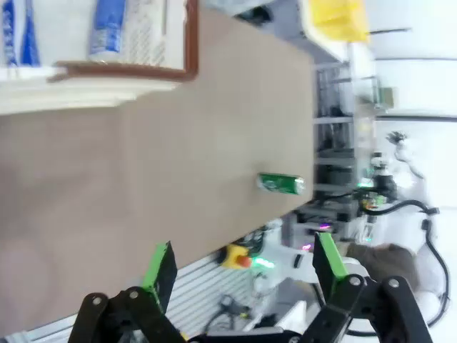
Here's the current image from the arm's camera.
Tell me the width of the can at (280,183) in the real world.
Something like 0.048 metres.
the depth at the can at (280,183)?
Estimated at 0.673 metres.
